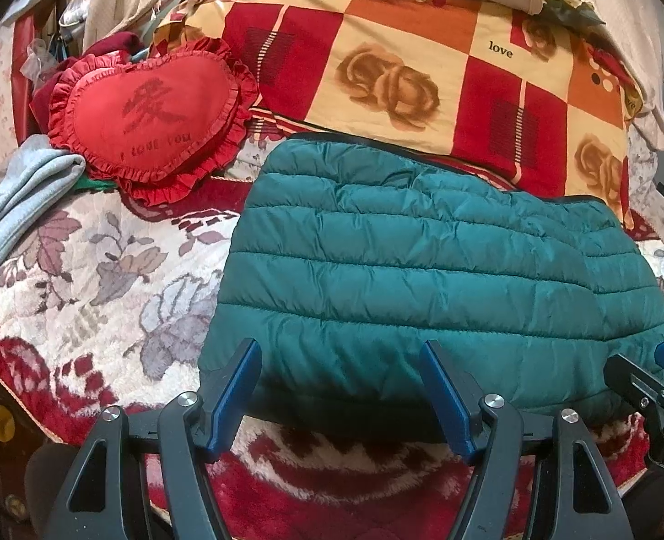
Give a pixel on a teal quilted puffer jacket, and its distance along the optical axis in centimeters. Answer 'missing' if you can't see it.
(434, 288), 16 cm
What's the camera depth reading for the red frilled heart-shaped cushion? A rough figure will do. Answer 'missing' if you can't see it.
38 cm
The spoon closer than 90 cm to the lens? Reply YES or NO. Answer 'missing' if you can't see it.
missing
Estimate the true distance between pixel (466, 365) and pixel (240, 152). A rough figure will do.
53 cm
